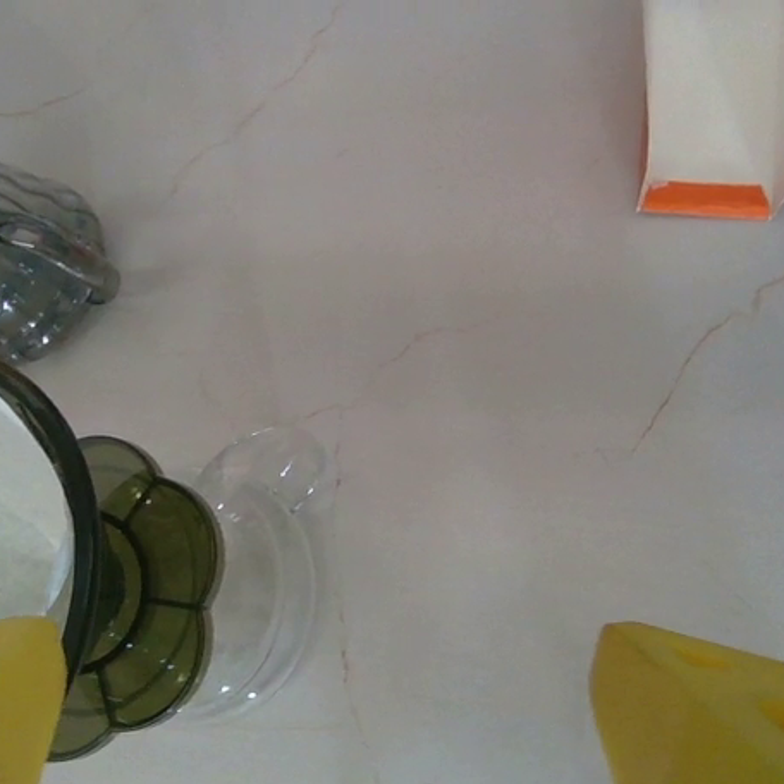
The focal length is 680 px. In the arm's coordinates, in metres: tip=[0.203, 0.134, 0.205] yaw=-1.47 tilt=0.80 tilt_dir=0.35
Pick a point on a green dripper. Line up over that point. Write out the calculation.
Green dripper: at (141, 602)
Going straight down, the gripper lands at: (444, 635)
Error right in the picture ~ -0.081 m
Error up in the picture ~ 0.010 m
Picture right, in the arm's axes = (cos(yaw), sin(yaw)) = (cos(-1.47), sin(-1.47)) = (0.101, -0.995)
Picture up, in the arm's axes = (-sin(yaw), cos(yaw)) = (0.995, 0.101)
Move = error right * picture right + error up * picture up = -0.081 * (0.101, -0.995) + 0.010 * (0.995, 0.101) = (0.002, 0.082) m
Goal = tip + move = (0.203, 0.134) + (0.002, 0.082) = (0.205, 0.216) m
Length of the move = sqrt(0.002**2 + 0.082**2) = 0.082 m
Lined up already (within 0.02 m)? 0.082 >= 0.02, so no
